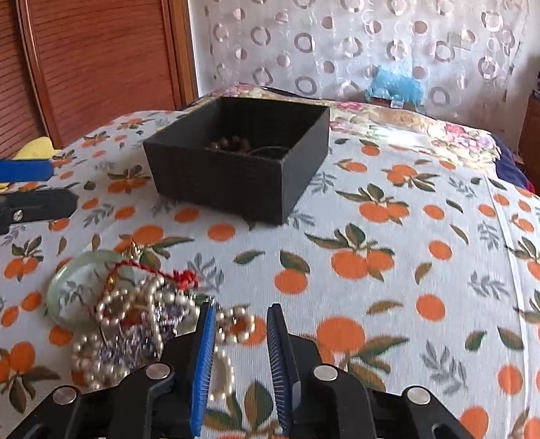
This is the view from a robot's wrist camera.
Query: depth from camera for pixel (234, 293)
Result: The camera sees pixel (234, 293) at a depth of 0.187 meters.
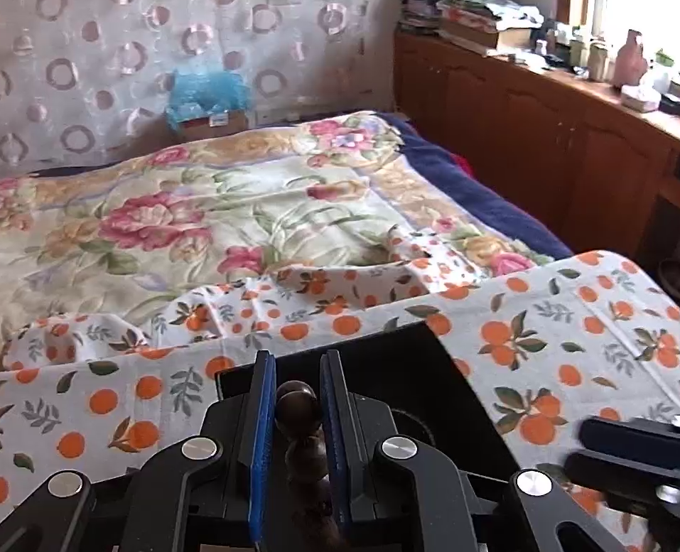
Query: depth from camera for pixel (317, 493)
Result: The camera sees pixel (317, 493) at a depth of 0.119 meters.
